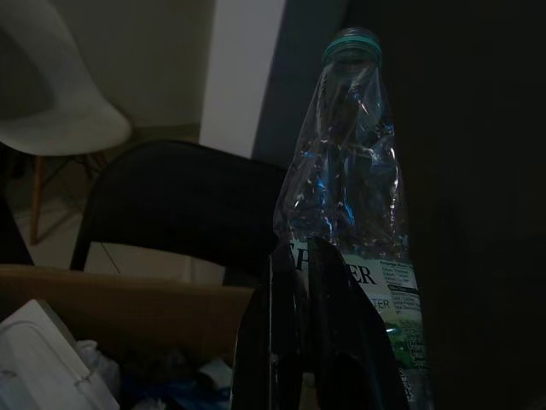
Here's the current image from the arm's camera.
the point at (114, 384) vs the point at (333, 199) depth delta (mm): 283
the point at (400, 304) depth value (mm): 110
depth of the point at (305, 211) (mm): 122
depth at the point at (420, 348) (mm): 105
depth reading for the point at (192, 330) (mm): 470
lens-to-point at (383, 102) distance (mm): 136
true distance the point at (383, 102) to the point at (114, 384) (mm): 440
